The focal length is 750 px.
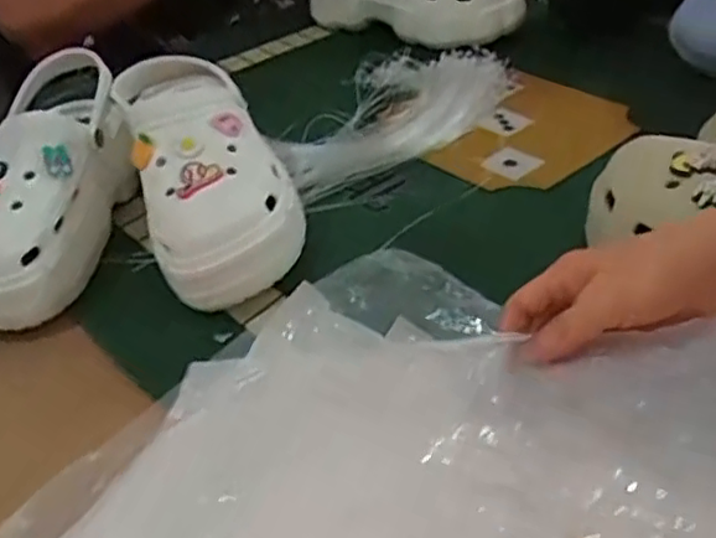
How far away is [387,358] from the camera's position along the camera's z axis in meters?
0.43

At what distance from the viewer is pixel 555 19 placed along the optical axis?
0.95m

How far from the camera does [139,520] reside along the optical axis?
0.33 meters

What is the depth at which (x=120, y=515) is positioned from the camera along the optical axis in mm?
337

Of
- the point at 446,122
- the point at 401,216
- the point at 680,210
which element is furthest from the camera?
the point at 446,122

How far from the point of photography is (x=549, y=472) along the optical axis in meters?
0.33

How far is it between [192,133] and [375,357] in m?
0.24

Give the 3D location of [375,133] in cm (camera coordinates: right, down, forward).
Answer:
(1.7, -12.6, 69.3)

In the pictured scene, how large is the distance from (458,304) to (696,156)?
0.607ft

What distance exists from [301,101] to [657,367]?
1.974ft

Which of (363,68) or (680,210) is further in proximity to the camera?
(363,68)

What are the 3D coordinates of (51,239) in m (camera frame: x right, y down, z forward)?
(-0.227, -0.022, 0.562)

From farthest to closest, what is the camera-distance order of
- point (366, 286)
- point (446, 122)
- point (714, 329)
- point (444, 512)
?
point (446, 122), point (366, 286), point (714, 329), point (444, 512)

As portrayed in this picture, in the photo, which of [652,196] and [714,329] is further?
[652,196]

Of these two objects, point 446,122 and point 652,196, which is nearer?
point 652,196

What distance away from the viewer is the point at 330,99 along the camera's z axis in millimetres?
861

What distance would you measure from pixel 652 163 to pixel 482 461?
0.28 metres

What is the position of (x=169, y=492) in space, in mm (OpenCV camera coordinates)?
(-84, 99, 335)

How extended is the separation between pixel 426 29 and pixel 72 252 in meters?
0.54

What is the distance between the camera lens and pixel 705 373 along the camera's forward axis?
0.36 metres

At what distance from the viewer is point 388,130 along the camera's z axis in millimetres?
712

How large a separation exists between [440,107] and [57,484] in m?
0.51

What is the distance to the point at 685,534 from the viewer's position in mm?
300
